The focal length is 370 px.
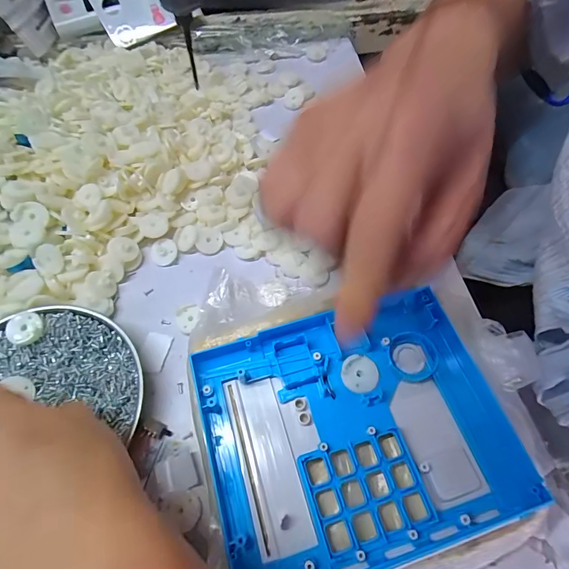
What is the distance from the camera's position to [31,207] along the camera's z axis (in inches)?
11.30

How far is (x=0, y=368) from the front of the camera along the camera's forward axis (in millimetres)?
250

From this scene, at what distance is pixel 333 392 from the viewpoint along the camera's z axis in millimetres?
227

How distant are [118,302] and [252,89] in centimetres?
27.9

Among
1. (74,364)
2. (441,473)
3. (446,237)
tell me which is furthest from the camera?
(74,364)

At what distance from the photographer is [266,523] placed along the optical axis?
0.195 meters

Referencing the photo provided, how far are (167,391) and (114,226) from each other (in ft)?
0.462

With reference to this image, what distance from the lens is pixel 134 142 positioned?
325mm

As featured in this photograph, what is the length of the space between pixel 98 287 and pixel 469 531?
280mm

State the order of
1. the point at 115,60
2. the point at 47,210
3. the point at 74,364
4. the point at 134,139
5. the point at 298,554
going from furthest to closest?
the point at 115,60 → the point at 134,139 → the point at 47,210 → the point at 74,364 → the point at 298,554

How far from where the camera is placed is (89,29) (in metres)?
0.445

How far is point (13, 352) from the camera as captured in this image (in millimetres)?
252

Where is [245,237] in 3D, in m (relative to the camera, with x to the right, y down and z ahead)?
(-0.033, -0.040, 0.313)

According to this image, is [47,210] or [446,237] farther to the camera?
[47,210]

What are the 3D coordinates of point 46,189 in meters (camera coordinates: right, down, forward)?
(-0.192, -0.076, 0.297)

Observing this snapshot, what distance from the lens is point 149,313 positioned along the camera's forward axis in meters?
0.287

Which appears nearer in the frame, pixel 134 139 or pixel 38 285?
pixel 38 285

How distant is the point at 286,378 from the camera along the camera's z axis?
0.231m

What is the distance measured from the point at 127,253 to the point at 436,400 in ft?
0.822

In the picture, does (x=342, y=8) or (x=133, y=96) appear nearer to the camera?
(x=133, y=96)

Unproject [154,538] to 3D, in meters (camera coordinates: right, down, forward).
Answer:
(-0.043, 0.084, 0.122)

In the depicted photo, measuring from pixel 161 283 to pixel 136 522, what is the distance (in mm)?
200

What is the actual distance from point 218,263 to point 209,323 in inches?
2.54
